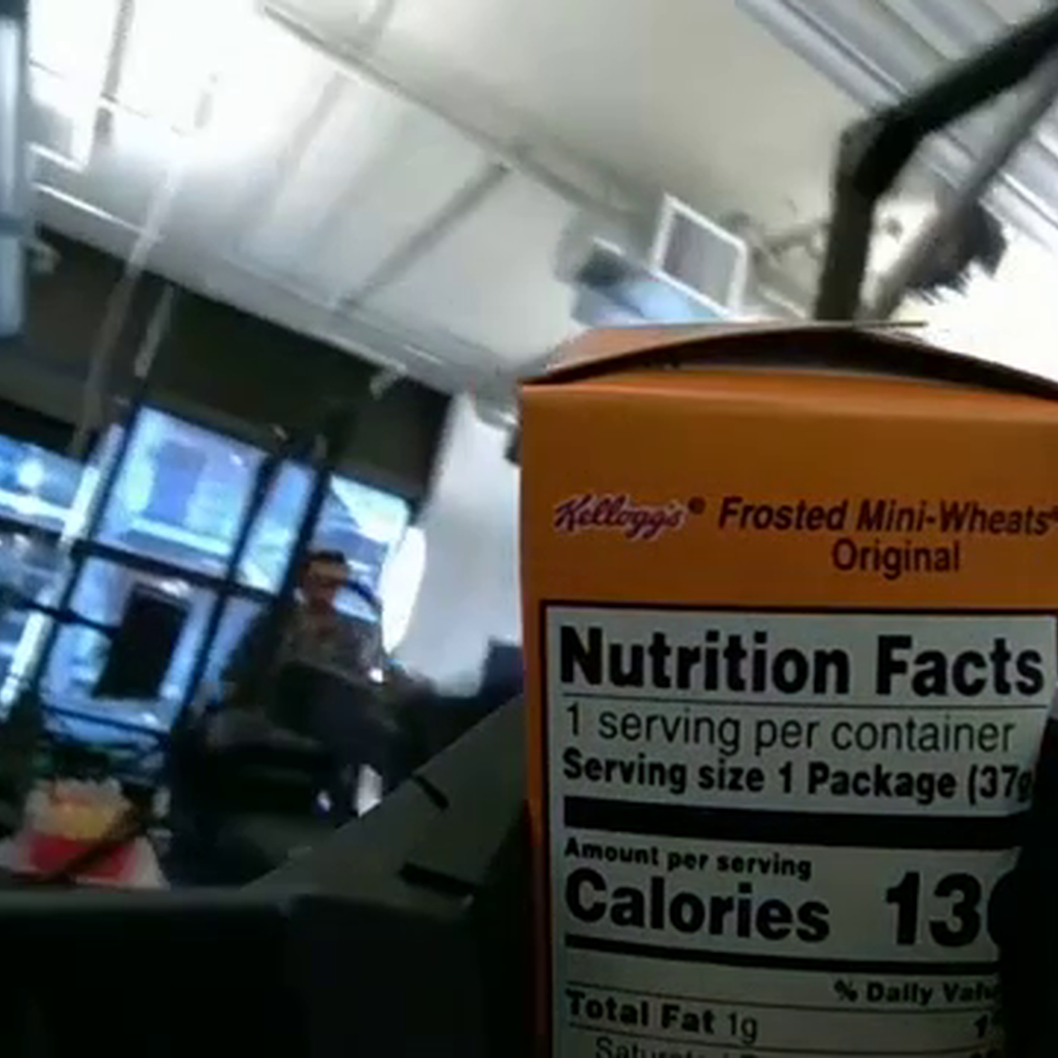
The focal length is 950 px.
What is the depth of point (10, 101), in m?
1.953
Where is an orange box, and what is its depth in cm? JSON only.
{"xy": [812, 489], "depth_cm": 6.5}
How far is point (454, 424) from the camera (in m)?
4.406
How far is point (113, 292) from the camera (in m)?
3.843
